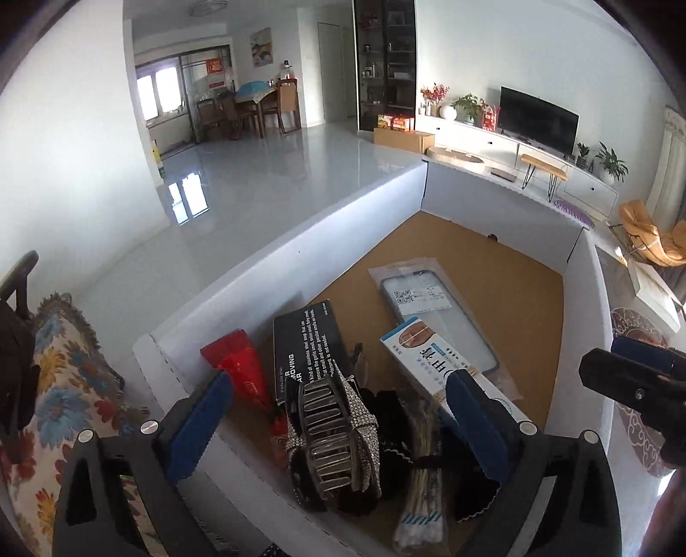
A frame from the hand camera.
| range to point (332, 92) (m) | 3.2 |
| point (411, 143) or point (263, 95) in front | point (411, 143) |
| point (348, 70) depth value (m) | 3.0 |
